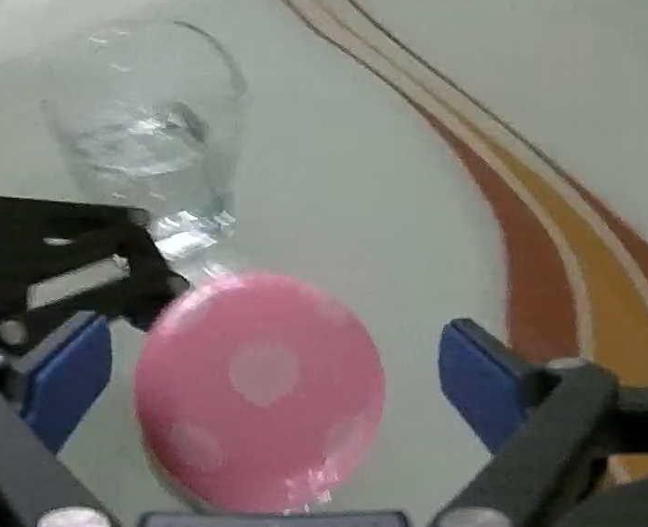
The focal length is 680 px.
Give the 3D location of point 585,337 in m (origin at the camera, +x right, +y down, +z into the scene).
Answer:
(0.170, 0.052, 0.421)

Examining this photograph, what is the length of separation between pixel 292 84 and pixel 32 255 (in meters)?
0.301

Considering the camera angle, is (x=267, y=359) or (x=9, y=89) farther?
(x=9, y=89)

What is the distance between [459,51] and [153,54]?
279 millimetres

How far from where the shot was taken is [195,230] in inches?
15.09

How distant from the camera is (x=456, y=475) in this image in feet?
1.206

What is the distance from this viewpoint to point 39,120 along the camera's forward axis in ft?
1.467

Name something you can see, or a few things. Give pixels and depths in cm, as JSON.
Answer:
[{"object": "cap", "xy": [261, 395], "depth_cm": 20.3}]

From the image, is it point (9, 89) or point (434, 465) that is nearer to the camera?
point (434, 465)

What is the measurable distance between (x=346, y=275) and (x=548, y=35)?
0.317 metres

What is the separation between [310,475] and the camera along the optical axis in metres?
0.199

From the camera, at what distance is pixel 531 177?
1.570 feet

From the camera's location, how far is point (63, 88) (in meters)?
0.327

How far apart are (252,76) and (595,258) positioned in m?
0.282

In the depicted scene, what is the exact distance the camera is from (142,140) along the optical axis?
1.317ft

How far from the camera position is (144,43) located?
0.349 meters

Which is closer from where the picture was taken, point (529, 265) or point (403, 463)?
point (403, 463)

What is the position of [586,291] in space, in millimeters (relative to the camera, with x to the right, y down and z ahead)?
(178, 22, 437)
